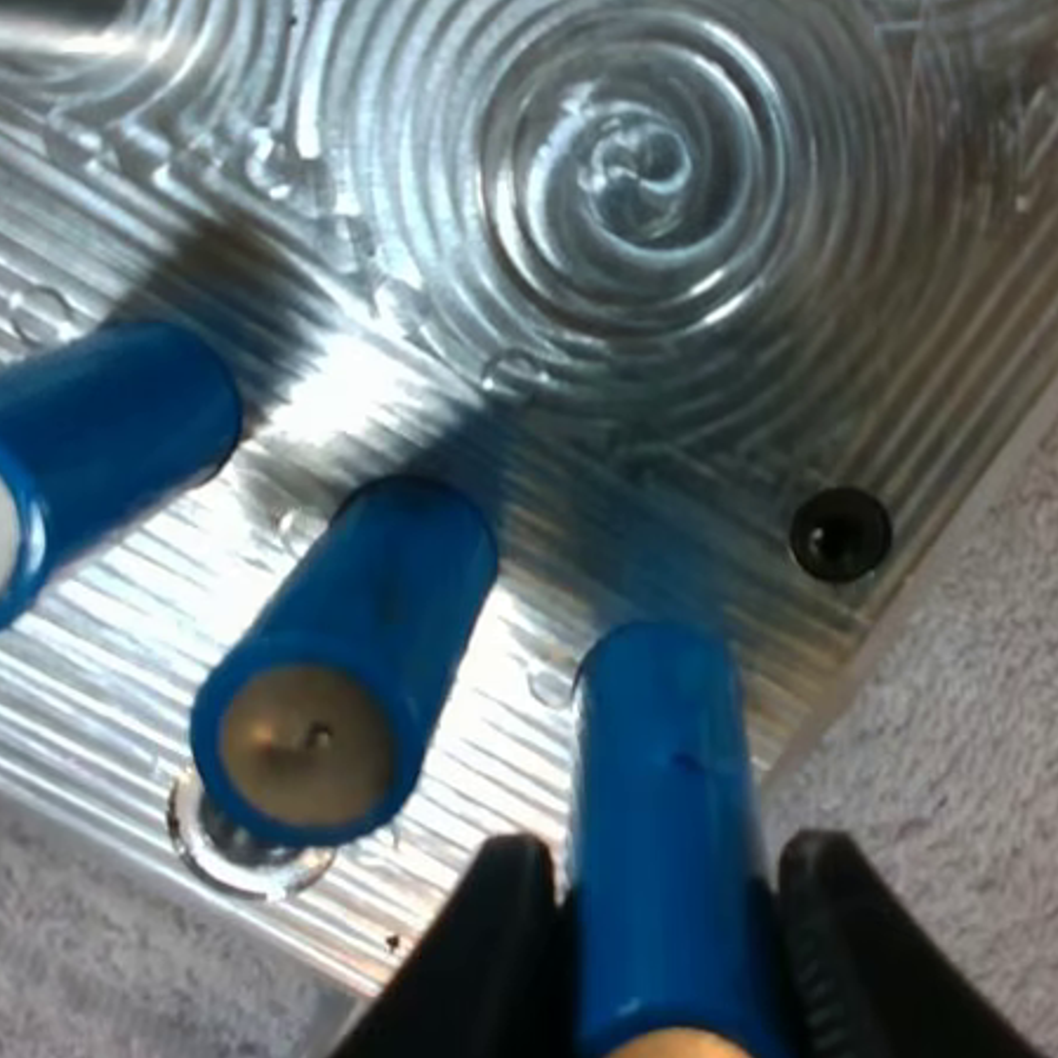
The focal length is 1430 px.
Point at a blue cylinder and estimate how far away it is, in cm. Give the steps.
Position in the image: (665, 766)
Endpoints: (573, 847), (752, 847)
Span in the image = 752 - 573 = 179 px
Real span ≈ 1.4 cm
Distance = focal length * real span / span in the image = 1430 * 1.4 / 179 = 11.2 cm
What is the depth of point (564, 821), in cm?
16.1
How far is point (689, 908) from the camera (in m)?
0.097
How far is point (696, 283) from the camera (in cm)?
14.3
